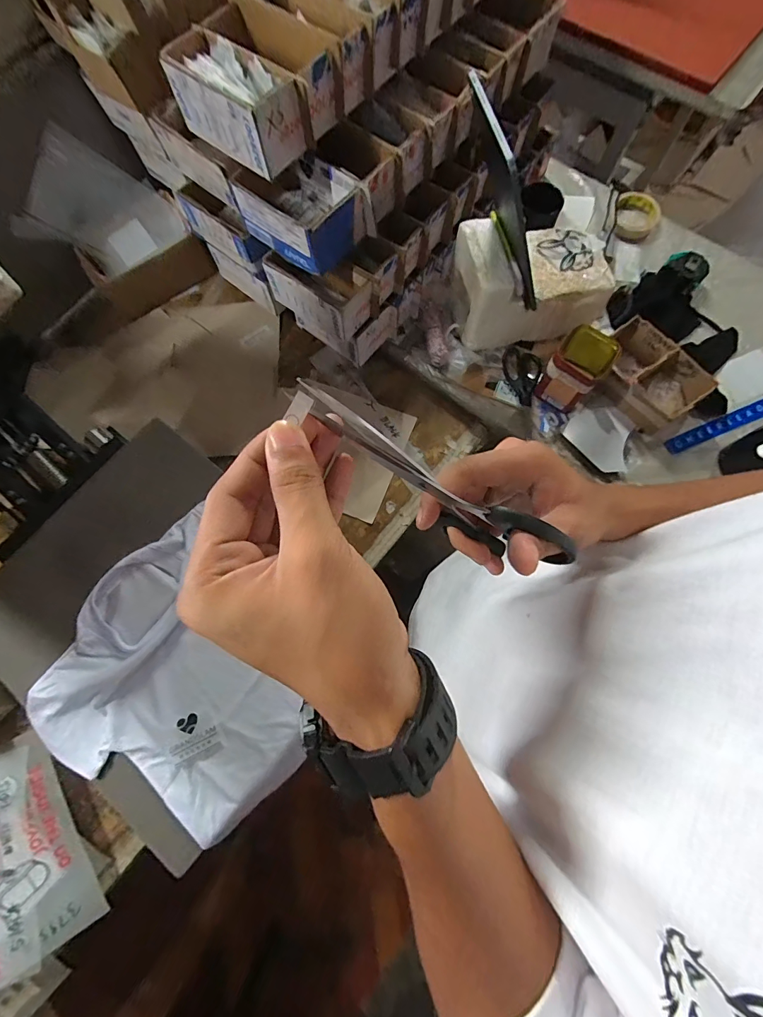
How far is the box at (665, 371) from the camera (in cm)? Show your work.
Opposite edges: (613, 335), (690, 412)
Real size ~ 18.7 cm
Apparent size = sqrt((690 - 613)**2 + (412 - 335)**2) = 109 px
Focal length ~ 390 px
Distance from the camera = focal length * real size / apparent size = 390 * 18.7 / 109 = 66.9 cm
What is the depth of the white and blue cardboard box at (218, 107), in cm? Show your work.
Opposite edges: (161, 52), (307, 147)
Real size ~ 22.2 cm
Apparent size = sqrt((307 - 161)**2 + (147 - 52)**2) = 174 px
Distance from the camera = focal length * real size / apparent size = 390 * 22.2 / 174 = 49.8 cm
